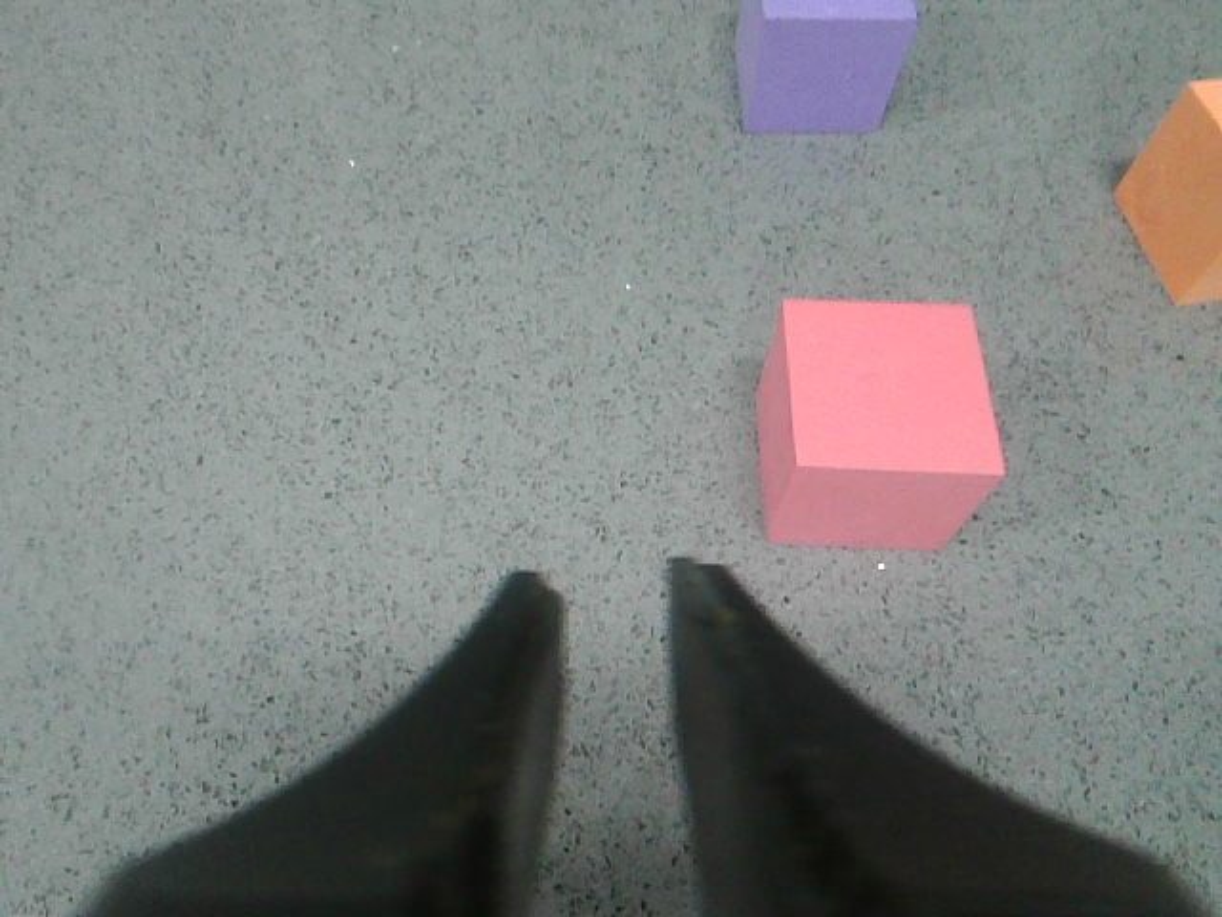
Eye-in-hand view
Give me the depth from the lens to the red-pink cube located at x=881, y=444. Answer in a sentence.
From the viewpoint of this photo, the red-pink cube located at x=881, y=444 is 27.4 centimeters away.
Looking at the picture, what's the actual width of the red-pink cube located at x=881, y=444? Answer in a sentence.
For the red-pink cube located at x=881, y=444, the width is 7.7 centimeters.
